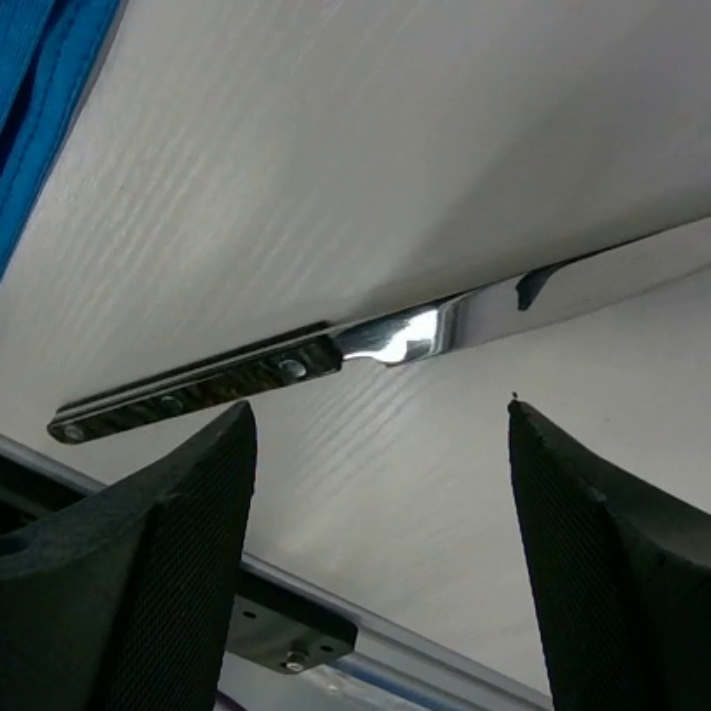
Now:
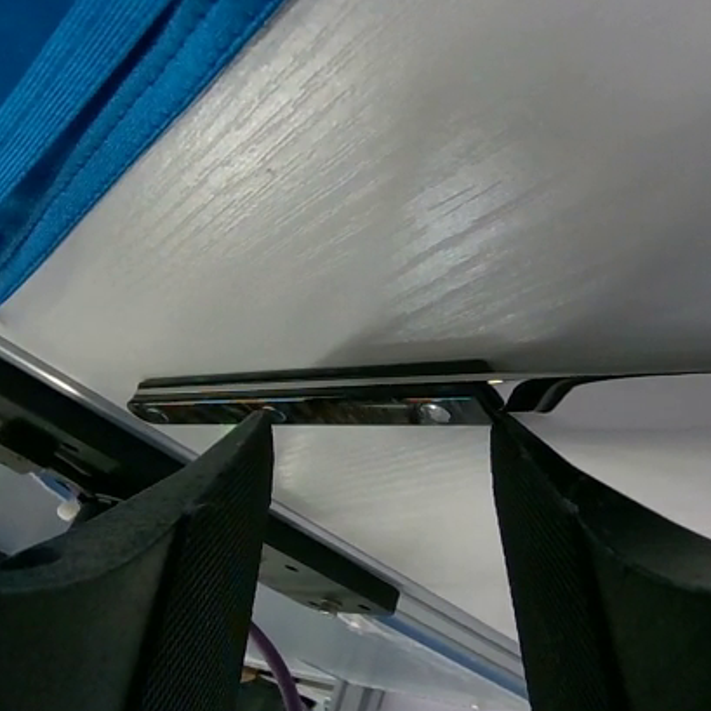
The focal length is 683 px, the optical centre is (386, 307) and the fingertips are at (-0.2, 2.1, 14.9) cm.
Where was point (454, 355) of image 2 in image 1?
[302, 321]
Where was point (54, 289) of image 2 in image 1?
out of view
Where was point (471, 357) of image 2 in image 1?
[316, 319]
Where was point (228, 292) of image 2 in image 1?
[127, 318]
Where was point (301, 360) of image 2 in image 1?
[187, 356]
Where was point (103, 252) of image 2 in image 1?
[26, 303]
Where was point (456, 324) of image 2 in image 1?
[306, 292]
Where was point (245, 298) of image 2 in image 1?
[141, 320]
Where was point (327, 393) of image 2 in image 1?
[216, 375]
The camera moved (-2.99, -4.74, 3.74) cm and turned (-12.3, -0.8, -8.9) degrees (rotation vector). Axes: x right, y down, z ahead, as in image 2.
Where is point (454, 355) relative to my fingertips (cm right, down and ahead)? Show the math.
Same point in image 1: (302, 321)
Lens distortion: small
Without the rotation = (302, 321) rotated by (12.3, 0.8, 8.9) degrees = (320, 161)
Disparity in y = 161 - 355 = -194 px
Pixels from centre = 161 - 307 = -146 px
Depth = (focal length · move down - pixels from centre · move ahead) / disparity = (683 · (-4.74) - (-146) · 3.74) / (-194) = (-3237.42 - (-546.04)) / (-194) = -2691.38 / (-194) = 13.9 cm
Right of the camera = (x - centre x) · depth / focal length = (454 - 386) · 13.9 / 683 = 1.4 cm
Down from the camera = (y - centre y) · depth / focal length = (355 - 307) · 13.9 / 683 = 1.0 cm
Offset = (right, down, depth) - fingertips = (1.4, 1.0, 13.9) - (-0.2, 2.1, 14.9) = (1.6, -1.1, -1.0) cm
Would closing now pinch that exact spot? maybe
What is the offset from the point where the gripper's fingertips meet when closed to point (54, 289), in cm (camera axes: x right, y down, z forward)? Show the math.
Same point in image 1: out of view, so can't triangulate
Depth ≈ 17.3 cm
Right of the camera = (x - centre x) · depth / focal length = (54 - 386) · 17.3 / 683 = -8.4 cm
Down from the camera = (y - centre y) · depth / focal length = (289 - 307) · 17.3 / 683 = -0.5 cm
Offset = (right, down, depth) - fingertips = (-8.4, -0.5, 17.3) - (-0.2, 2.1, 14.9) = (-8.2, -2.6, 2.4) cm
Would closing now pinch that exact spot? no
